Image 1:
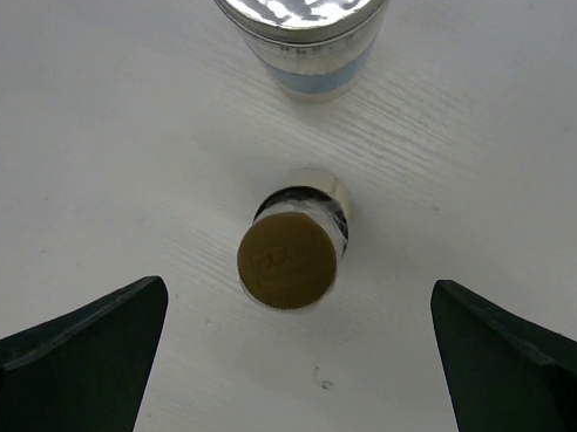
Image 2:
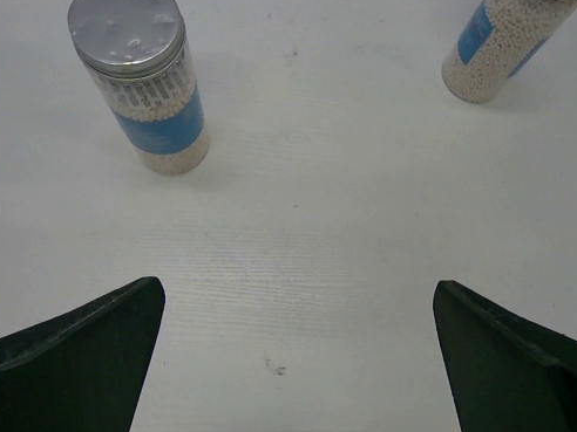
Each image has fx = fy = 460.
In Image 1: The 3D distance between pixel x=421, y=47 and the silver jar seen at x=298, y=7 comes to 161 millimetres.
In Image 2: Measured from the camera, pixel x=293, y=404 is 332 millimetres away.
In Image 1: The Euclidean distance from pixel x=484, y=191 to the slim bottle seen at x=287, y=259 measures 185 millimetres.
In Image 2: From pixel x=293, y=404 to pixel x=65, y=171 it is 254 millimetres.
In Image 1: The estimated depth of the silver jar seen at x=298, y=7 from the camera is 121 millimetres.
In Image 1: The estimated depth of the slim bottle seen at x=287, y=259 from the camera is 122 millimetres.
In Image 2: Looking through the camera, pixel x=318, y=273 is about 361 millimetres away.
